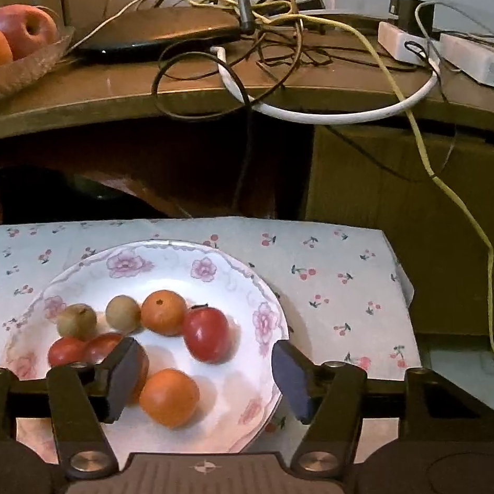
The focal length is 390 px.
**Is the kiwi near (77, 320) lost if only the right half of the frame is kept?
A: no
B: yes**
B

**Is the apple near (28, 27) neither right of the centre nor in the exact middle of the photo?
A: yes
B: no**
A

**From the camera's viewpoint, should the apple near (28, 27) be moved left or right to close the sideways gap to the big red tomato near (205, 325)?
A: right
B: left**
A

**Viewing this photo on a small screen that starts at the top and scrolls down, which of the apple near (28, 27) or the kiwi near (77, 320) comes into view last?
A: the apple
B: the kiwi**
B

